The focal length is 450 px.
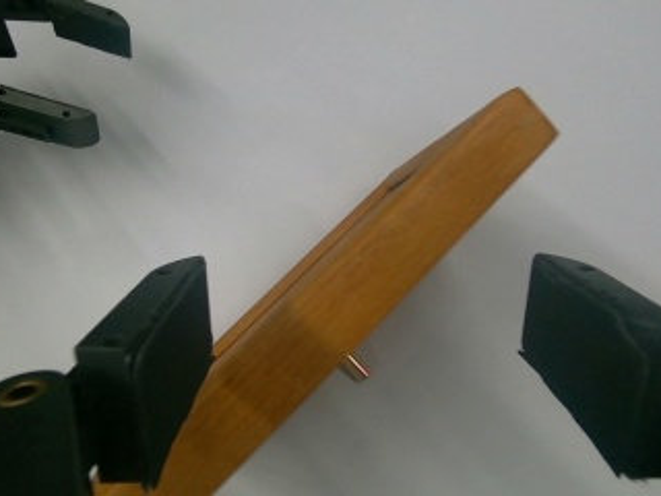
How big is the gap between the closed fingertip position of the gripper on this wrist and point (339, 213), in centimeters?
14.3

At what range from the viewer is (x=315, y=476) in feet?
0.67

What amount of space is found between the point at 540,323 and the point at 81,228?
0.867ft

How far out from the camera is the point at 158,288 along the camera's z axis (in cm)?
8.2

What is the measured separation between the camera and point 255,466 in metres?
0.21

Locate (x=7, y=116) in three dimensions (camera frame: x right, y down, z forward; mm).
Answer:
(-150, -61, 205)

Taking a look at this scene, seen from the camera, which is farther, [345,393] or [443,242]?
[345,393]

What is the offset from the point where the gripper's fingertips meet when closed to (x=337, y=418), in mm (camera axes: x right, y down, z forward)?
(-5, 74, 100)

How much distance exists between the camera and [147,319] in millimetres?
70

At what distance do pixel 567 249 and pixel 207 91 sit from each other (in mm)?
238

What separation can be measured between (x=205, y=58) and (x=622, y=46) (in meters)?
0.27

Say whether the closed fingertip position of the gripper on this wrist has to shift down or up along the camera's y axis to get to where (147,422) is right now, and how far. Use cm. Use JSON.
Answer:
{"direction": "down", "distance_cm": 1.9}

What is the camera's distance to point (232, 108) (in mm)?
290

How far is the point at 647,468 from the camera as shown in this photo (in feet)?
0.22

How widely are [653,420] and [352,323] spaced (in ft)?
0.22

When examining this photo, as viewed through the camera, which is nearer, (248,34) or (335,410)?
(335,410)

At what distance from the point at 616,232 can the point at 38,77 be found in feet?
1.27

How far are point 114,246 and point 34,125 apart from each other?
0.260ft

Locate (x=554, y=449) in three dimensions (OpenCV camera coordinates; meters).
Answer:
(0.099, 0.089, 0.197)

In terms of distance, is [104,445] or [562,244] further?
[562,244]

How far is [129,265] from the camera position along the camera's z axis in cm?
25.6

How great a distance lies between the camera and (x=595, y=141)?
0.820ft

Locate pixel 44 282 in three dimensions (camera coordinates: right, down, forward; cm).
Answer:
(-16.6, 2.0, 25.8)

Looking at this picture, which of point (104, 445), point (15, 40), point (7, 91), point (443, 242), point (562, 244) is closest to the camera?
point (104, 445)

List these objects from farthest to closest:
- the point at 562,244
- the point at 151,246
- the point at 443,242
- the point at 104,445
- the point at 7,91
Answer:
the point at 151,246 → the point at 562,244 → the point at 7,91 → the point at 443,242 → the point at 104,445

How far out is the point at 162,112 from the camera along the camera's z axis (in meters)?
0.30

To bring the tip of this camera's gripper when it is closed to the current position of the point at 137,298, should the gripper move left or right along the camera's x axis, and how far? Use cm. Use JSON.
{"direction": "left", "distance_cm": 4.2}
